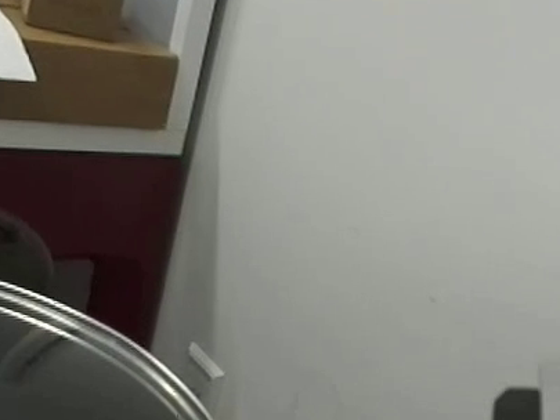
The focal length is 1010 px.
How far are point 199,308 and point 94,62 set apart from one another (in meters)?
0.310

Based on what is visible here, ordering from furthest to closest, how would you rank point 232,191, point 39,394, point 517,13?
point 232,191, point 517,13, point 39,394

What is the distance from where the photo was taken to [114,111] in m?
1.215

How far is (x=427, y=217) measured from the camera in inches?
37.29

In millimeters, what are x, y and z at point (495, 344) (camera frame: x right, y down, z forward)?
(187, 117, 864)

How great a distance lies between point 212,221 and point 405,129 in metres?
0.354

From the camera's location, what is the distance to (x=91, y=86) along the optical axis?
3.882 feet

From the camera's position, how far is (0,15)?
3.624ft

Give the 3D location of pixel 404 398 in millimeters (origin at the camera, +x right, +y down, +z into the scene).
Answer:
(118, 181, 958)

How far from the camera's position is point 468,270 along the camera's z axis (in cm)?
89.8

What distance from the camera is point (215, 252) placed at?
1.249 meters

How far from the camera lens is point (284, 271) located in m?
1.131

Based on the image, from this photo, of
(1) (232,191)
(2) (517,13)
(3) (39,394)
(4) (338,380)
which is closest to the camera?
(3) (39,394)

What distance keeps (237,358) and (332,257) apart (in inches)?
8.27

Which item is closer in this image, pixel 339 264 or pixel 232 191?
pixel 339 264

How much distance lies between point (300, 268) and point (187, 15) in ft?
1.150

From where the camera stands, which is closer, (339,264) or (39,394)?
(39,394)

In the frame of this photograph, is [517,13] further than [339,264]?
No

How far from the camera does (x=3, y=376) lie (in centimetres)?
36.0

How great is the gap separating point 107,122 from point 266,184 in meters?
0.194

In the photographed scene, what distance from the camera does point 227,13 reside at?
1245mm

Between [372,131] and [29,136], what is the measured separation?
371mm

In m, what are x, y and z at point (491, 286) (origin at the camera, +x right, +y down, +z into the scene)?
(0.185, 0.066, 0.875)
